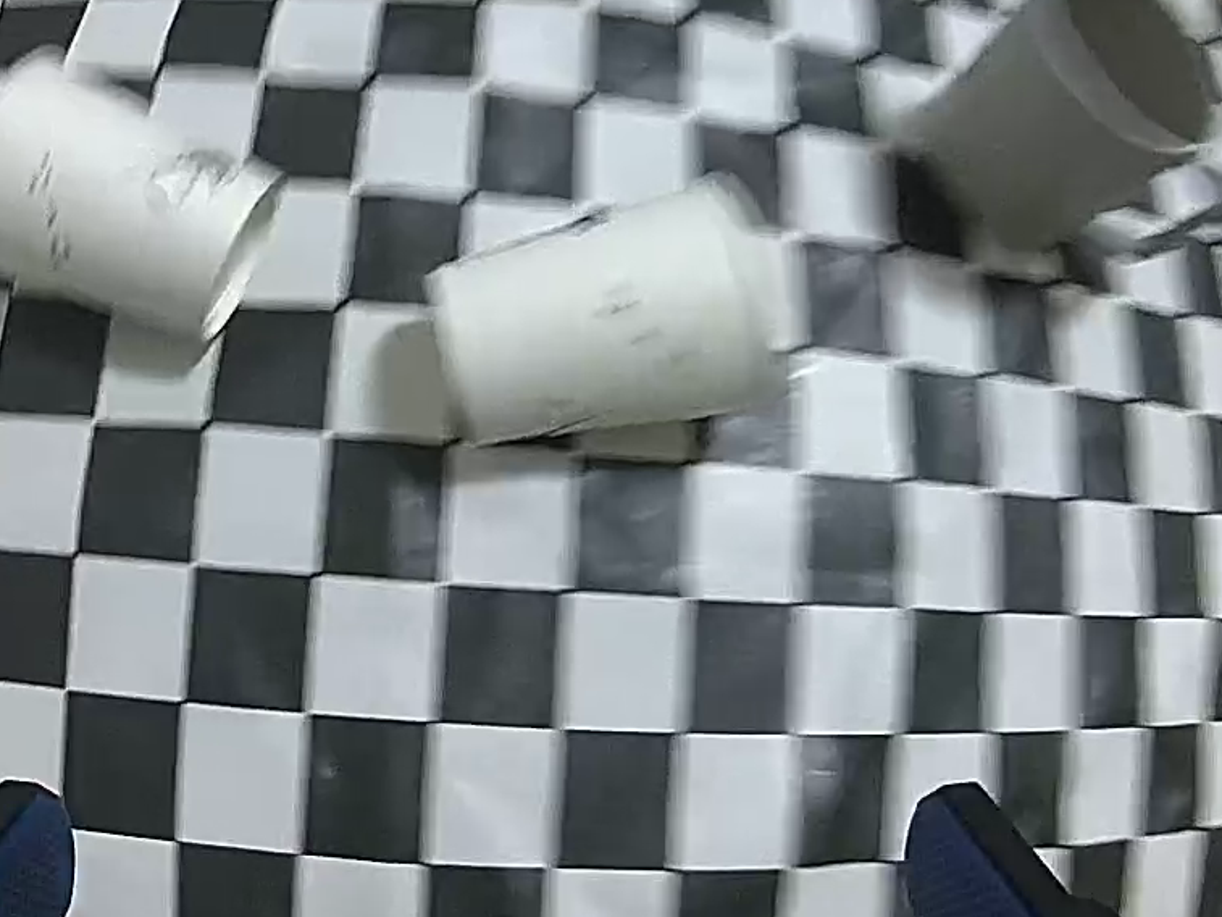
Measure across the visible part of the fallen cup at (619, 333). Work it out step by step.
Real size ≈ 6.2 cm
Endpoints: (589, 215), (643, 427)
Size in the image = sqrt((643 - 589)^2 + (427 - 215)^2) = 219 px
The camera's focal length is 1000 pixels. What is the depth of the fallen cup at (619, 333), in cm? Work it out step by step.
Depth = focal length * real size / size in the image = 1000 * 6.2 / 219 = 28.3 cm
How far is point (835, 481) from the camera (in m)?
0.328
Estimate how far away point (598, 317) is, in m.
0.265
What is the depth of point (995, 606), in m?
0.326
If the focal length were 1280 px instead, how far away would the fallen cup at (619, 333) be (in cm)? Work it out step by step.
Depth = focal length * real size / size in the image = 1280 * 6.2 / 219 = 36.2 cm
